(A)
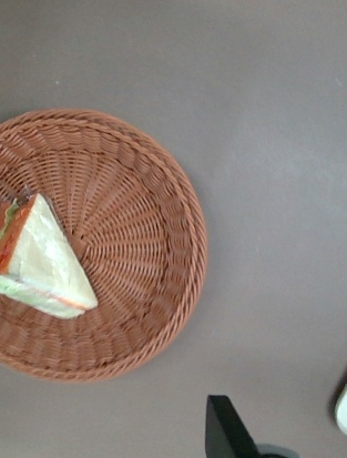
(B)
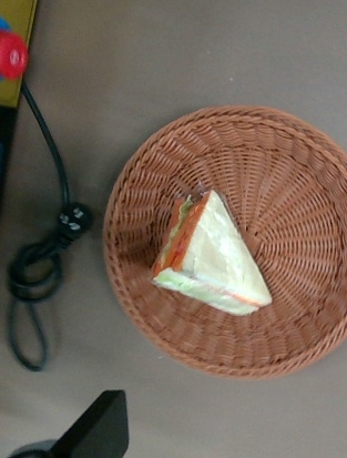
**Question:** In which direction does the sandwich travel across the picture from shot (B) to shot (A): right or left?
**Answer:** left

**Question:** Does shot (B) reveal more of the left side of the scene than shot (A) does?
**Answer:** yes

